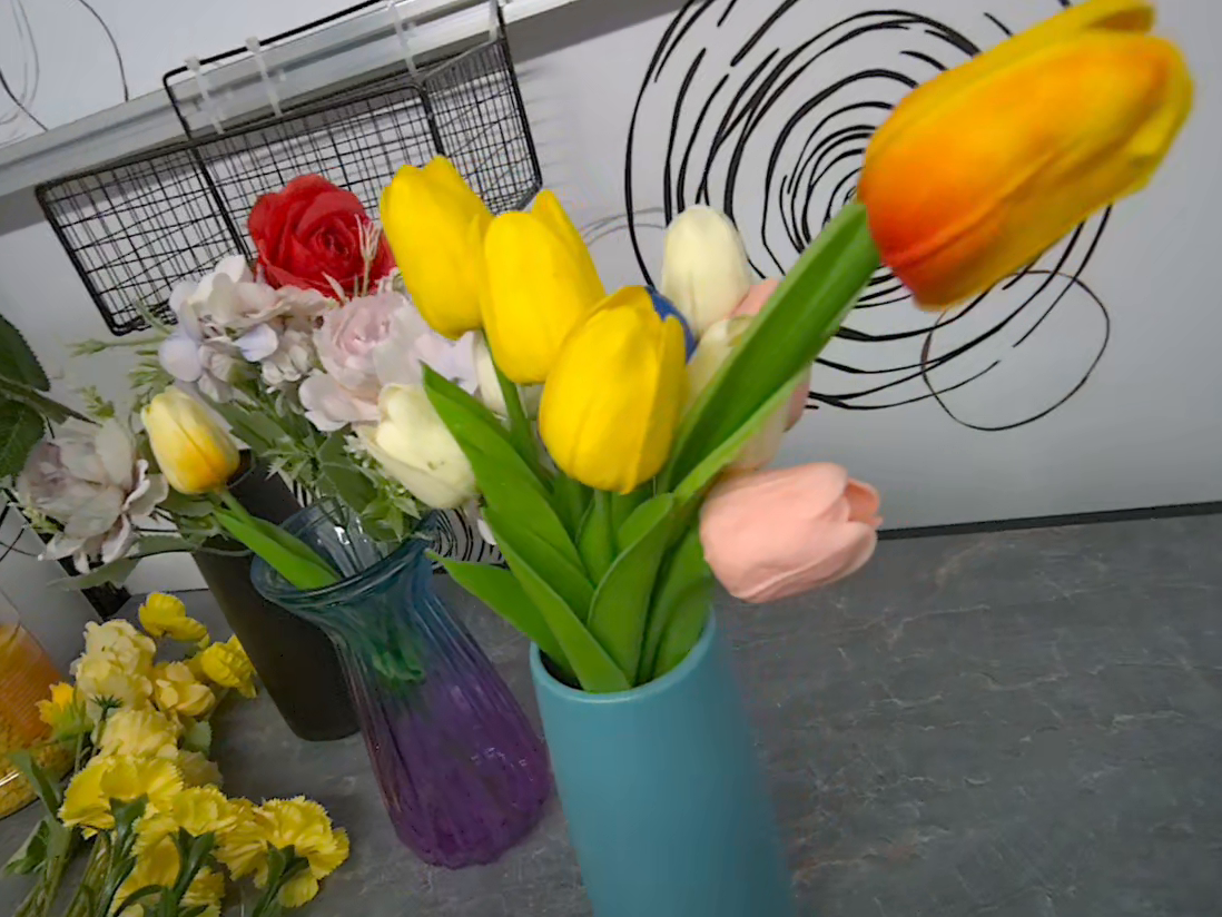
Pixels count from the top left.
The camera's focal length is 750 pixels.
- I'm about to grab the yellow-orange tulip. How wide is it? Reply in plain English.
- Close to 2.9 cm.
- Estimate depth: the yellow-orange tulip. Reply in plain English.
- About 10.8 cm from the camera.
